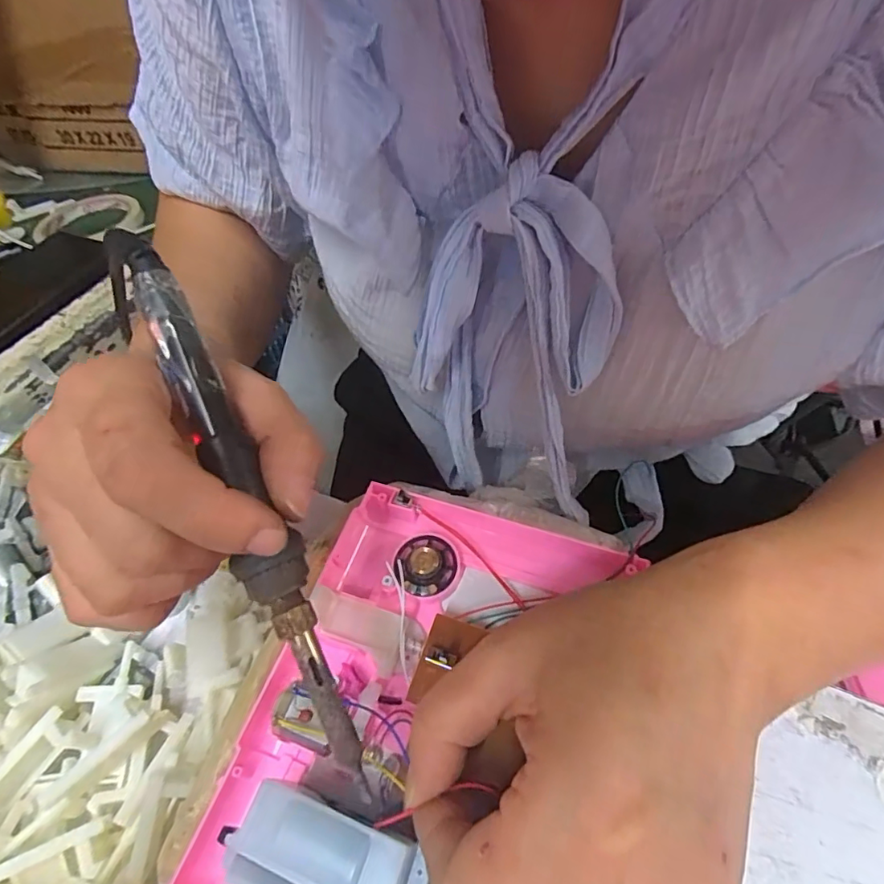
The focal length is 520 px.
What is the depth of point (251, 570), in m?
0.159
